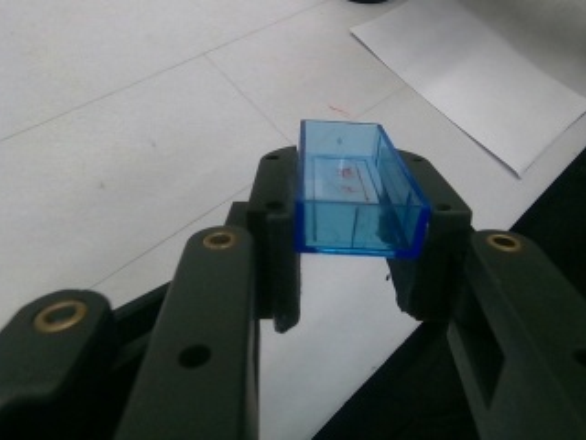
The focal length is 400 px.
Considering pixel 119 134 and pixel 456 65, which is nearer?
pixel 119 134

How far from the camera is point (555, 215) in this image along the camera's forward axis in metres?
0.251

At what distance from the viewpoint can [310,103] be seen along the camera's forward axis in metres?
0.241

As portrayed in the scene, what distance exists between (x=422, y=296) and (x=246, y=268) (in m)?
0.044

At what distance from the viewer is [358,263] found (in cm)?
19.8

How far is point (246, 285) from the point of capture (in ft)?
0.224

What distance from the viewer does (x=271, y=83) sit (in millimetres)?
245

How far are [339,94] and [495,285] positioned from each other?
0.201 m

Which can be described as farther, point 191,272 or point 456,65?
point 456,65

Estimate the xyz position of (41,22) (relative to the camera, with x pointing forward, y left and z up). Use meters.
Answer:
(0.241, 0.149, 0.116)

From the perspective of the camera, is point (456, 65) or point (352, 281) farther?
point (456, 65)

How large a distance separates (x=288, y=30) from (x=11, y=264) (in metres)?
0.210

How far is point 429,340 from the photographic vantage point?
0.186 m

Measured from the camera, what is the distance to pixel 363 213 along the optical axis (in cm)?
8.7

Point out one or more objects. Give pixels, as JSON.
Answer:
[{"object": "clear blue cap", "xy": [356, 187]}]

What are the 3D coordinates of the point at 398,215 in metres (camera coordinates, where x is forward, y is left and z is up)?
(0.088, -0.024, 0.001)

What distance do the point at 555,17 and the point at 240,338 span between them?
39.5 cm

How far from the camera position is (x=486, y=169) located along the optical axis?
9.32 inches
